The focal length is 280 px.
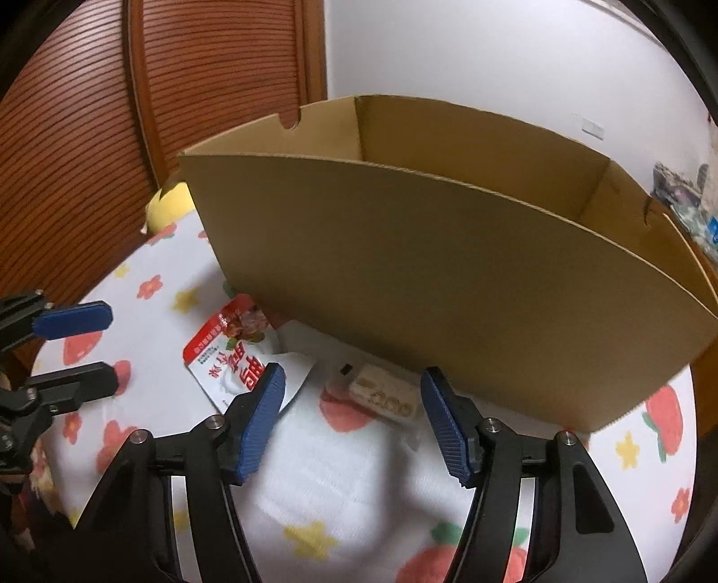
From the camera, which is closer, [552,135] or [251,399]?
[251,399]

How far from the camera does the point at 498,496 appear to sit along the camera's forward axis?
45 millimetres

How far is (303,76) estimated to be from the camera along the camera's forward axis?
87.2 cm

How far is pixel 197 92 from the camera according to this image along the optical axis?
564 mm

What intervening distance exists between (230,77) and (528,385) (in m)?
1.045

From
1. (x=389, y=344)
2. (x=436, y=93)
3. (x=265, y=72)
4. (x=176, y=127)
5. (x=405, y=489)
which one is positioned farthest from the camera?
(x=436, y=93)

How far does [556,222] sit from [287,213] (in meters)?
0.104

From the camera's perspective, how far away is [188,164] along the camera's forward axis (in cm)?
12.8

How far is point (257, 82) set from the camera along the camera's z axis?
2.391 ft

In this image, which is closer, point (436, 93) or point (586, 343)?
point (586, 343)

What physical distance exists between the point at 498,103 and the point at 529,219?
1926mm

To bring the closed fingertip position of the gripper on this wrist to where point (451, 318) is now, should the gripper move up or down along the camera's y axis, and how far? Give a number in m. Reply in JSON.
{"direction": "up", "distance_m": 0.027}

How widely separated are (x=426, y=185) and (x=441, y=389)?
0.235 ft

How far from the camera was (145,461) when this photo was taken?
51 mm

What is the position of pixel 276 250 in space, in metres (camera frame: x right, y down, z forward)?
(-0.040, -0.025, 0.142)

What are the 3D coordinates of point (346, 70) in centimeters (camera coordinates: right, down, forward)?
(-4.5, -170.1, 155.5)

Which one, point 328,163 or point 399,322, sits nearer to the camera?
point 328,163

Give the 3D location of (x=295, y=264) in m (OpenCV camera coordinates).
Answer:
(-0.030, -0.017, 0.143)

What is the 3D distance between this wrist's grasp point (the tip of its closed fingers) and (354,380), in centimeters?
3.6

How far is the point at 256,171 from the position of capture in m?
0.106

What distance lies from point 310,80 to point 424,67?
3.211 feet

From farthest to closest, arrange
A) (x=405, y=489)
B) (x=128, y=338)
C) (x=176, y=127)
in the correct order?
(x=176, y=127) > (x=128, y=338) > (x=405, y=489)

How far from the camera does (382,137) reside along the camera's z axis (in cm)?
28.8

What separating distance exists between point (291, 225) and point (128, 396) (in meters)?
0.180

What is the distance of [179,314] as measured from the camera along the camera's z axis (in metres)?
0.203

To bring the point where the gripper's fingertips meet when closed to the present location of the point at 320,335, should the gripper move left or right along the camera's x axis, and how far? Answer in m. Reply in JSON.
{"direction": "left", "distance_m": 0.023}

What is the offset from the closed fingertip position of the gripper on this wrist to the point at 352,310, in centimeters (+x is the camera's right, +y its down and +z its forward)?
(-0.1, -2.9, 1.8)
